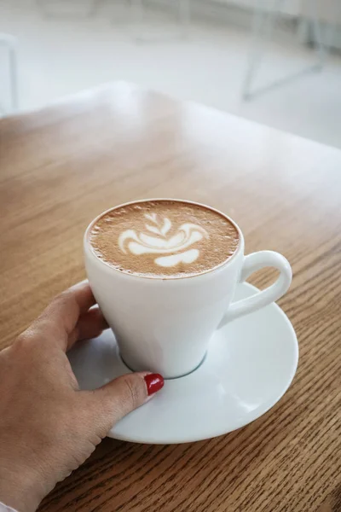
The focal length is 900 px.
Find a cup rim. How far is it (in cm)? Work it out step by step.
Position in the image: (163, 277)
Endpoints: (84, 240), (243, 240)
Apparent size = 243 − 84 = 159 px
Physical size ≈ 9.2 cm
Depth = focal length × physical size ÷ apparent size = 900 × 9.2 ÷ 159 = 52.1 cm
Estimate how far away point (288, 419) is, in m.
0.53
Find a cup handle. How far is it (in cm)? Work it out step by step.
Position in the image: (262, 294)
Endpoints: (219, 328), (282, 256)
Apparent size = √((282 − 219)² + (328 − 256)²) = 96 px
Physical size ≈ 5.7 cm
Depth = focal length × physical size ÷ apparent size = 900 × 5.7 ÷ 96 = 53.4 cm
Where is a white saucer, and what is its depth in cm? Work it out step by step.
Position in the image: (212, 386)
Endpoints: (81, 387), (297, 357)
Apparent size = √((297 − 81)² + (387 − 357)²) = 218 px
Physical size ≈ 13.0 cm
Depth = focal length × physical size ÷ apparent size = 900 × 13.0 ÷ 218 = 53.7 cm
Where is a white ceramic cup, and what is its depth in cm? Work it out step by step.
Position in the image: (178, 305)
Endpoints: (108, 321), (291, 280)
Apparent size = √((291 − 108)² + (321 − 280)²) = 188 px
Physical size ≈ 10.7 cm
Depth = focal length × physical size ÷ apparent size = 900 × 10.7 ÷ 188 = 51.2 cm
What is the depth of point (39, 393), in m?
0.49
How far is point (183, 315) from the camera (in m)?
0.51
